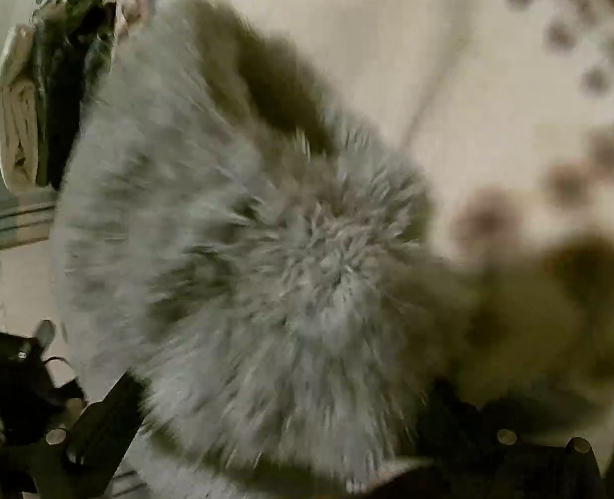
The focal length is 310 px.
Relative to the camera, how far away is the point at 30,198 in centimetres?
125.2

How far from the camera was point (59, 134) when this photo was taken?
327 millimetres

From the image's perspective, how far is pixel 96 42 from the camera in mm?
239

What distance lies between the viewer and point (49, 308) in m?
1.183

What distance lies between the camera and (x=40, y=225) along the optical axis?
1.248 meters

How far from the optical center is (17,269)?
3.731 ft

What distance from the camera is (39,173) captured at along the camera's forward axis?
35.9 cm

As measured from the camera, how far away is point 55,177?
1.268ft
